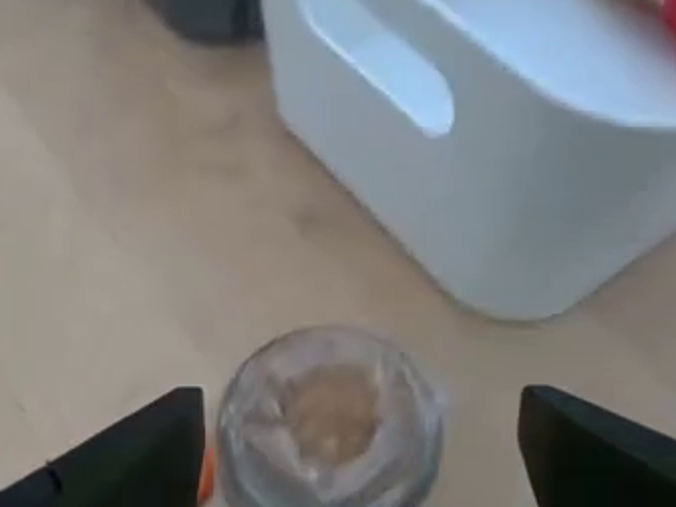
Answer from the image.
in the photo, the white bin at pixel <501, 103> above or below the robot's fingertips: above
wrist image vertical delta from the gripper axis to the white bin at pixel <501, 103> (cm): up 4.7
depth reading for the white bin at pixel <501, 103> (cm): 12.1
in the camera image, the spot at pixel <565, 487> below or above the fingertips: below
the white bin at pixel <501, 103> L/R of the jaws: right
